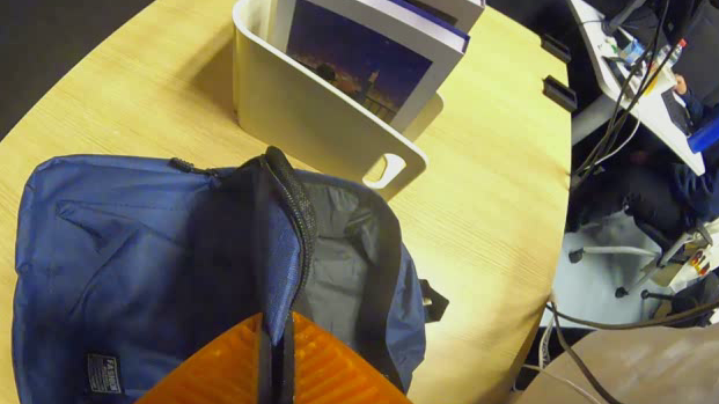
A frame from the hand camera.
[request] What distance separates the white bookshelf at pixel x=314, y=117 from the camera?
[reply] Roughly 14.2 inches from the viewpoint.
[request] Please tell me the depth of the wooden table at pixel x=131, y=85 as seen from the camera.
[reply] Depth: 15.9 inches.
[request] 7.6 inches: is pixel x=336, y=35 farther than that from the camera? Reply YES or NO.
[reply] YES
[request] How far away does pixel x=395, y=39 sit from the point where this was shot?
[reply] I'd say 10.8 inches.
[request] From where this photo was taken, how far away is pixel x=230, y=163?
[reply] Roughly 16.6 inches.
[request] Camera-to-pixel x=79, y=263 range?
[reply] Looks like 9.2 inches.
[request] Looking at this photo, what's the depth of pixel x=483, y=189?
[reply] Looks like 20.8 inches.
